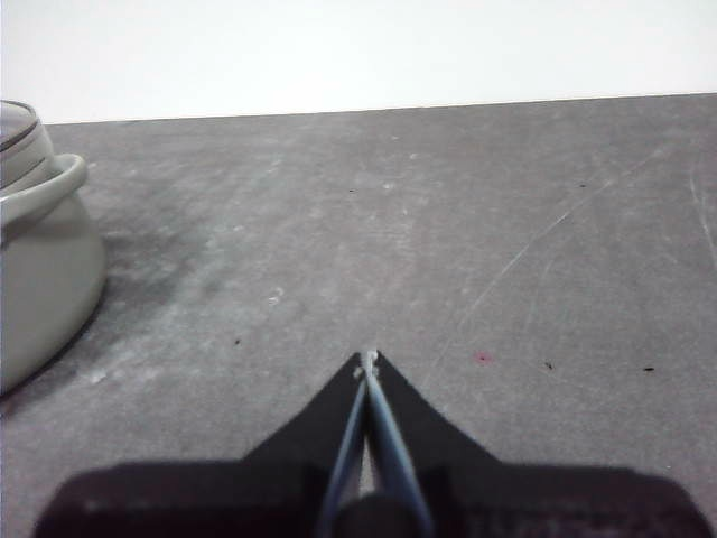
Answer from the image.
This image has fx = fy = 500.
depth of the table near (448,223): 44.1 cm
lens-to-spot at (437,225) distance: 43.9 cm
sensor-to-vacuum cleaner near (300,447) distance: Vacuum cleaner not found
